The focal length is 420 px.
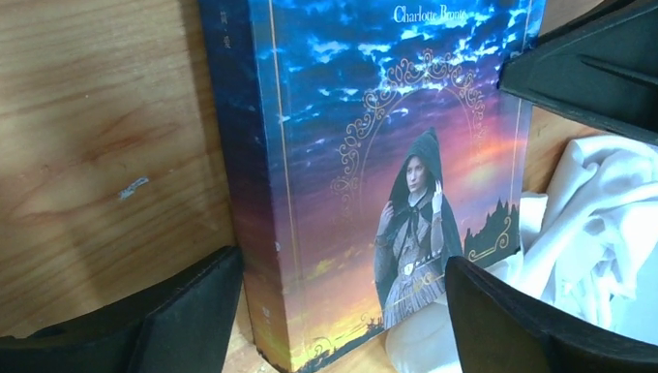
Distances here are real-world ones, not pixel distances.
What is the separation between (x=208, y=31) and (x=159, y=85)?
0.068 ft

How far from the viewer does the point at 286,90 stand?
4.69 inches

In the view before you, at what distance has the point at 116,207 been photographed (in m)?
0.122

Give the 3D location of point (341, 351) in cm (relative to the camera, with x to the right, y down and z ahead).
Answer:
(0.5, 6.6, 16.3)

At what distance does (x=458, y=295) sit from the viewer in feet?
0.423

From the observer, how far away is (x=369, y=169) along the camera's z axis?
0.485 ft

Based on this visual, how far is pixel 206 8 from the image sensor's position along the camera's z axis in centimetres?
11.8

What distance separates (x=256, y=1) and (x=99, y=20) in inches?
1.56

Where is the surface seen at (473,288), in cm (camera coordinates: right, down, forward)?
(4.0, 2.8, 11.2)

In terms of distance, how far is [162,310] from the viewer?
88 mm

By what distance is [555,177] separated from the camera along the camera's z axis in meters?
0.312

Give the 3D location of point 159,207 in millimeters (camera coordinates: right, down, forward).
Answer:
(-52, 7, 129)

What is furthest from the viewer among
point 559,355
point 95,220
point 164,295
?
point 95,220

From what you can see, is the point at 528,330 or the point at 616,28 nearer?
the point at 528,330

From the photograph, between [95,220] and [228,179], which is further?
[228,179]

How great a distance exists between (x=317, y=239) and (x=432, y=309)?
108 mm

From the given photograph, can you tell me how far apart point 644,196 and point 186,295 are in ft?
1.184

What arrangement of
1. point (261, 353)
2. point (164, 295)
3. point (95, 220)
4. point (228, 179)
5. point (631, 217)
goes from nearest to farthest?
point (164, 295)
point (95, 220)
point (228, 179)
point (261, 353)
point (631, 217)

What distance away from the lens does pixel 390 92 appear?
0.475 feet

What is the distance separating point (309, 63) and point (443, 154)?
78 mm

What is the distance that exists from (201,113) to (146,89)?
17mm

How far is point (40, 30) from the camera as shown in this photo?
0.101 meters

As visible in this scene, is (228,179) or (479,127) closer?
(228,179)
